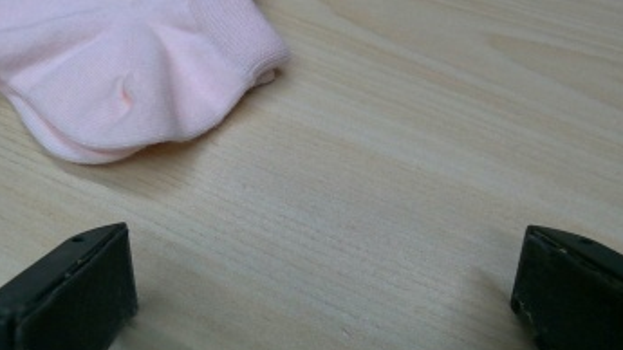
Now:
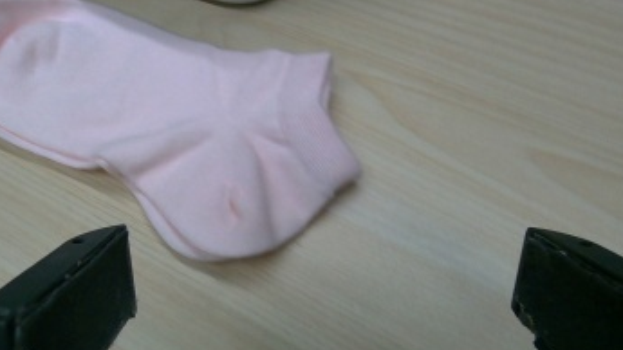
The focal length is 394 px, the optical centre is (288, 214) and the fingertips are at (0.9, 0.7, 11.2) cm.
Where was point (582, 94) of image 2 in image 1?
out of view
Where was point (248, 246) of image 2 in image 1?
[141, 133]
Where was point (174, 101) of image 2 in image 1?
out of view
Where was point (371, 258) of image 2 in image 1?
[304, 153]
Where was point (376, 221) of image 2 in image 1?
[311, 113]
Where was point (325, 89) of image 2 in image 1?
out of view
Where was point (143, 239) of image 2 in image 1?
[17, 147]
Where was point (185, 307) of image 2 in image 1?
[65, 222]
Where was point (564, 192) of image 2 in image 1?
[531, 74]
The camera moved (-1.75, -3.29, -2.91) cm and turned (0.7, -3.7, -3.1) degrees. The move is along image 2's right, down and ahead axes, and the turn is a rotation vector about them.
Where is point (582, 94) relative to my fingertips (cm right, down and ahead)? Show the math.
Same point in image 1: out of view, so can't triangulate
Estimated depth ≈ 17.8 cm
Right of the camera = (x − centre x) × depth ÷ focal length = (582 − 288) × 17.8 ÷ 394 = 13.3 cm
Down from the camera = (y − centre y) × depth ÷ focal length = (94 − 214) × 17.8 ÷ 394 = -5.4 cm
Offset = (right, down, depth) − fingertips = (13.3, -5.4, 17.8) − (0.9, 0.7, 11.2) = (12.4, -6.1, 6.6) cm
If I closed now, would that point be between the fingertips? no
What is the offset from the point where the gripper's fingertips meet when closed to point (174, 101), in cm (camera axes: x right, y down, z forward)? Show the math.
Same point in image 1: out of view, so can't triangulate
Estimated depth ≈ 18.1 cm
Right of the camera = (x − centre x) × depth ÷ focal length = (174 − 288) × 18.1 ÷ 394 = -5.2 cm
Down from the camera = (y − centre y) × depth ÷ focal length = (101 − 214) × 18.1 ÷ 394 = -5.2 cm
Offset = (right, down, depth) − fingertips = (-5.2, -5.2, 18.1) − (0.9, 0.7, 11.2) = (-6.1, -5.9, 6.9) cm
If I closed now, would that point be between the fingertips? no
